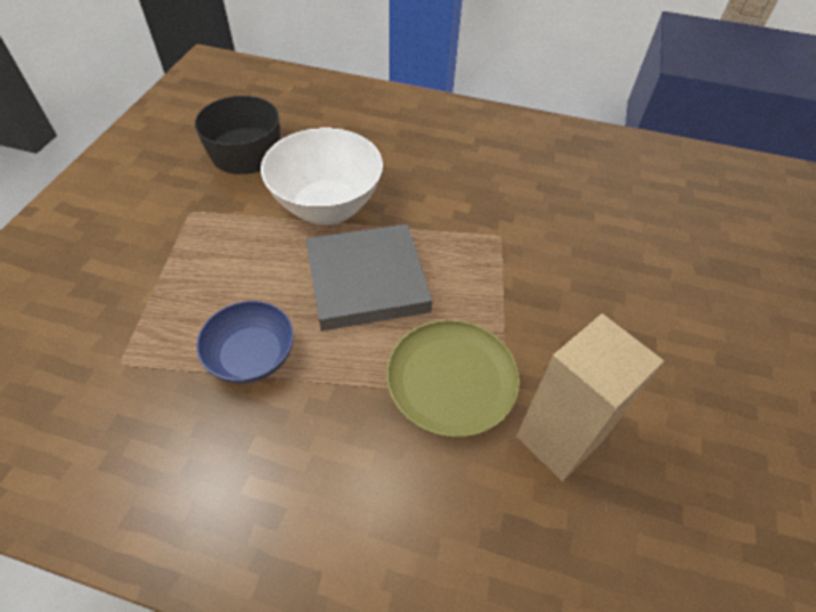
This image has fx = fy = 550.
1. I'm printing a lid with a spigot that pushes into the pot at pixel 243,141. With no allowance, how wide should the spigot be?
0.131 meters.
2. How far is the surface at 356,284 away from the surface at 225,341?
0.185 meters.
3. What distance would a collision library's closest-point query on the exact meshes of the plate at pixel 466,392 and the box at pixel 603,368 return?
0.021 meters.
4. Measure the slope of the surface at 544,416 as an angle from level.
90°.
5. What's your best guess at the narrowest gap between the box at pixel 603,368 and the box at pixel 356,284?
0.197 meters.
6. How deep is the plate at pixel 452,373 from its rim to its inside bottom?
0.015 meters.
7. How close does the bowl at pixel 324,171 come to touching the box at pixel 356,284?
0.025 meters.
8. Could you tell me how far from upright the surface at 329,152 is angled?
28°.
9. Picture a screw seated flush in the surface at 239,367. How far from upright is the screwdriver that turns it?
1°.
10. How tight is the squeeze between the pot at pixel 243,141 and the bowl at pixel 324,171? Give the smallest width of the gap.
0.041 meters.
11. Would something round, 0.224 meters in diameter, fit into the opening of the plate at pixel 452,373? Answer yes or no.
No.
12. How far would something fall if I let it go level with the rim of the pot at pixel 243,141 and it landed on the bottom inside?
0.058 meters.
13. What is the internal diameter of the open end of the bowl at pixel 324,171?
0.174 meters.
